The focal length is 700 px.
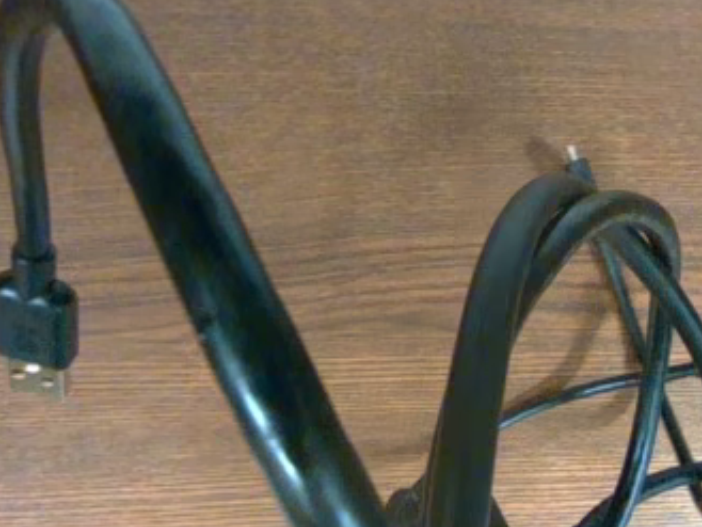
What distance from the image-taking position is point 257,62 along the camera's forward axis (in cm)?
31.9

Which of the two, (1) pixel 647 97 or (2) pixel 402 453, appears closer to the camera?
(2) pixel 402 453

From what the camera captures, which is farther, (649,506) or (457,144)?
(457,144)

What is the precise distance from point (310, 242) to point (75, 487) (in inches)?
5.18

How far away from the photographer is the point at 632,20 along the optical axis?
0.319 m

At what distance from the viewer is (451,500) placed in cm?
7.4

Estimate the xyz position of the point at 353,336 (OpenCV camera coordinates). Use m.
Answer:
(0.002, 0.030, 0.291)

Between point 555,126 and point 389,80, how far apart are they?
0.078 meters

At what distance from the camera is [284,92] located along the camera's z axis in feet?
1.035

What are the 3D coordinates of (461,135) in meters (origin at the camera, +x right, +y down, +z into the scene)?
(0.050, -0.057, 0.309)

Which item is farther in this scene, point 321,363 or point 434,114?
point 434,114

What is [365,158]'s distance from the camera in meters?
0.308

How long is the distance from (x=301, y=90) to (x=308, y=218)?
2.32 inches

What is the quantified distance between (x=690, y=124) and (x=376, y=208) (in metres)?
0.153

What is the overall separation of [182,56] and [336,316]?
5.28 inches

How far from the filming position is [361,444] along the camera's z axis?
28.1 centimetres

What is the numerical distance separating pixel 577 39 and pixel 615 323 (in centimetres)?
13.6

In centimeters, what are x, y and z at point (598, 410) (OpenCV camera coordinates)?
(10.5, 6.2, 28.1)

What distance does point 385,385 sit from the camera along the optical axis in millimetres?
286

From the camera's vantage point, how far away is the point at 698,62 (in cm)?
31.4

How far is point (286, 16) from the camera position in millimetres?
324
